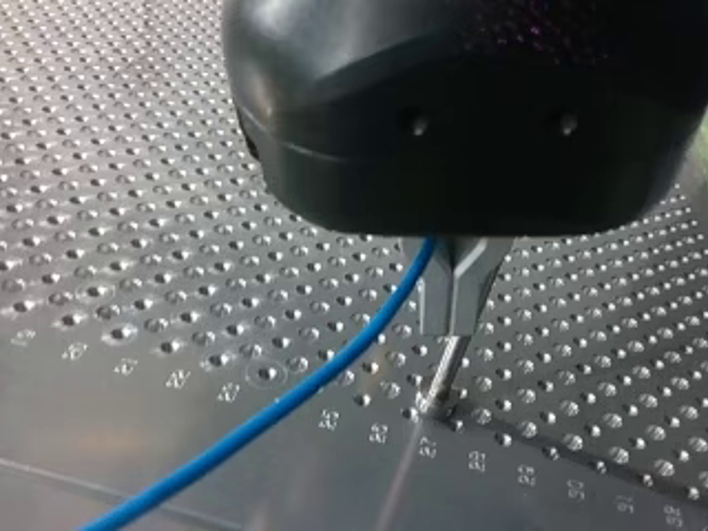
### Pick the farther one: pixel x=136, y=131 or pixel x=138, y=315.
Pixel x=136, y=131 sits farther back.

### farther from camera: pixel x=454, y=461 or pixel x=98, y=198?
Pixel x=98, y=198 is further.

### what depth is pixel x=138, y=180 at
The depth is 37.1 cm.

